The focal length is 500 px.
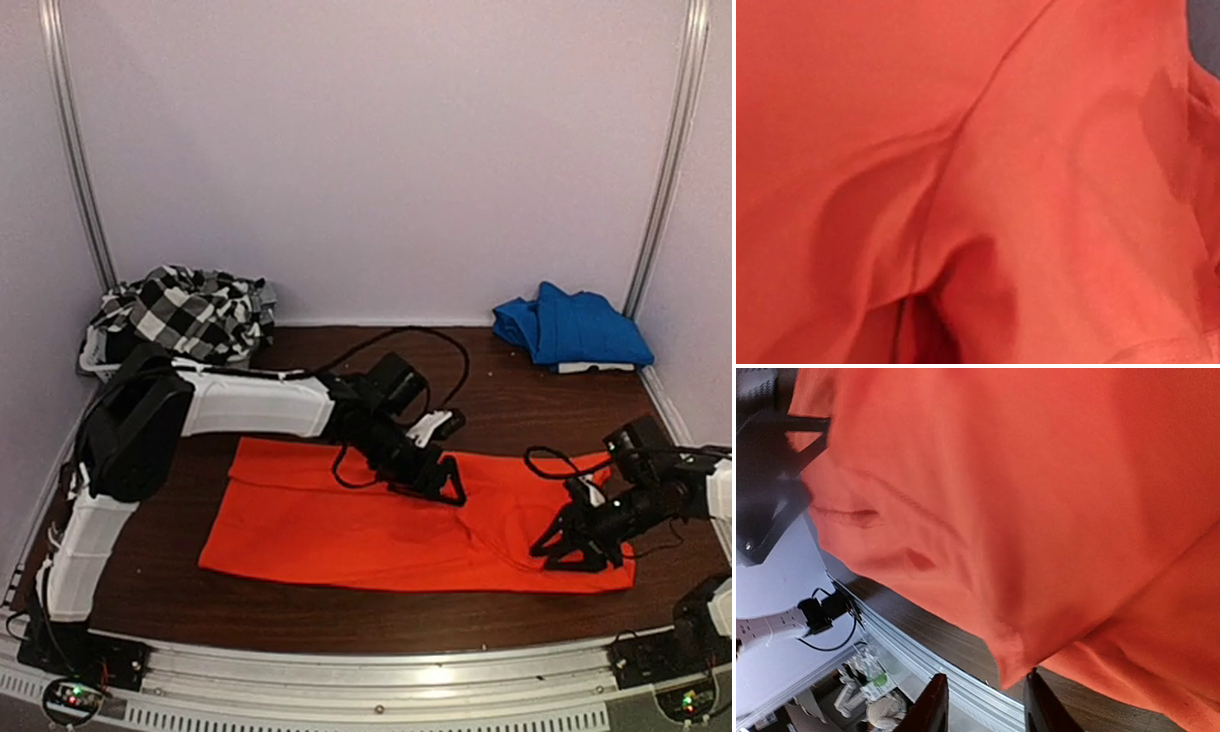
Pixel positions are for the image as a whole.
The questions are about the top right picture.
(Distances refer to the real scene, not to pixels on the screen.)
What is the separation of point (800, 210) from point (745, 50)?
0.037 meters

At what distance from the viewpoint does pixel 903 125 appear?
118mm

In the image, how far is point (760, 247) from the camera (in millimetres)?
96

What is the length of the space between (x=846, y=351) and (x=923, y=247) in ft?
0.096

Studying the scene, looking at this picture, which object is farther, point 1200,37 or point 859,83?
point 1200,37

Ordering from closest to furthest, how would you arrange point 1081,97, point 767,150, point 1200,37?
point 767,150 < point 1081,97 < point 1200,37

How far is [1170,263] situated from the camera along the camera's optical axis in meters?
0.181

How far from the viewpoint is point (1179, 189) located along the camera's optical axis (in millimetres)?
205

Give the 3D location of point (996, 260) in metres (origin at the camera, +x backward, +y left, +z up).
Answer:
(-0.116, -0.004, -0.018)

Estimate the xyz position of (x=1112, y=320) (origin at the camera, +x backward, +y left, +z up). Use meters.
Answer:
(-0.148, -0.042, -0.042)

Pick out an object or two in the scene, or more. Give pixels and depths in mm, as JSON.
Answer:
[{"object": "folded sleeve", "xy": [1081, 332], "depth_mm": 135}]

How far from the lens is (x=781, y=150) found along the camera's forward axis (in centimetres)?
10.1

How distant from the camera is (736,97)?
9.5 centimetres

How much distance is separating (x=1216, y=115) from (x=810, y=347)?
229 millimetres

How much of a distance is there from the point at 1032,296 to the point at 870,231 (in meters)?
0.045

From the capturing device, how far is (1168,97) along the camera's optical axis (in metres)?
0.208

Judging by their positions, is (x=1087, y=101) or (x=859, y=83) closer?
(x=859, y=83)

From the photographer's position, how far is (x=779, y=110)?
0.330 feet
